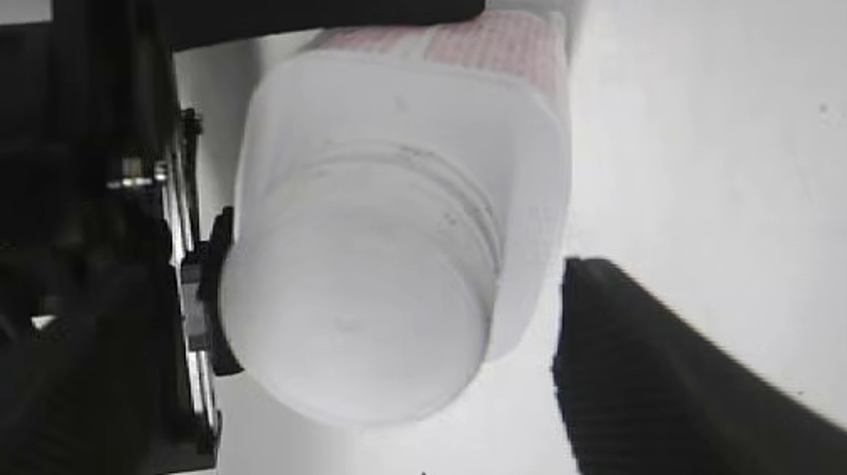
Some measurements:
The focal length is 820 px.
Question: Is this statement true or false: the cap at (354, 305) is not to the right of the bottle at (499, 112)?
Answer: true

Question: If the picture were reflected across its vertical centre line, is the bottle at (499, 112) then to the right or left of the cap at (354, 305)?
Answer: left

